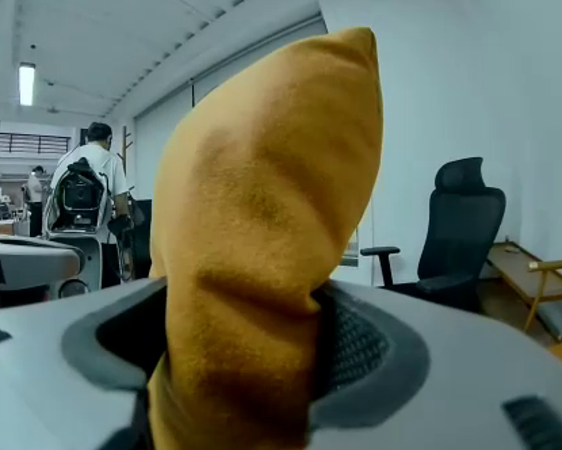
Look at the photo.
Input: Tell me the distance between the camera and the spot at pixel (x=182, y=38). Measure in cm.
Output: 148.5
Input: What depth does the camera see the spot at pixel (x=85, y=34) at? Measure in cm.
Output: 87.0
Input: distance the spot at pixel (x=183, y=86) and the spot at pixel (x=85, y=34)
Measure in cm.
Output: 133.7
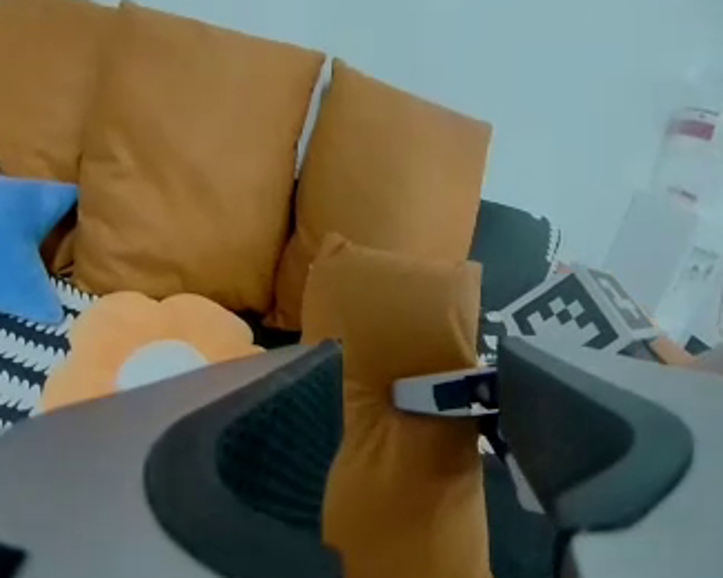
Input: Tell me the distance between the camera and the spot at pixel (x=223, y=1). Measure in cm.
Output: 47.3
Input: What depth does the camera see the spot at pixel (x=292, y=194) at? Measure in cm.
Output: 58.2
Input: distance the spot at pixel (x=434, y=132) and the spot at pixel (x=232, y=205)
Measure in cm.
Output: 40.6
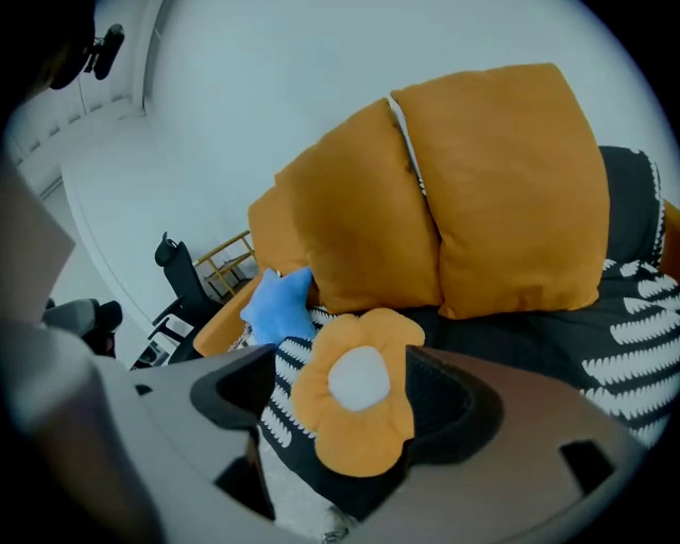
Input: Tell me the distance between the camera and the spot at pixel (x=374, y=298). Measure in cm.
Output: 38.6
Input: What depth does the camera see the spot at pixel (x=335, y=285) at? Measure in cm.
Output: 43.1
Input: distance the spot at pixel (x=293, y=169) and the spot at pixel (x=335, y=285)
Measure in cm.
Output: 33.9
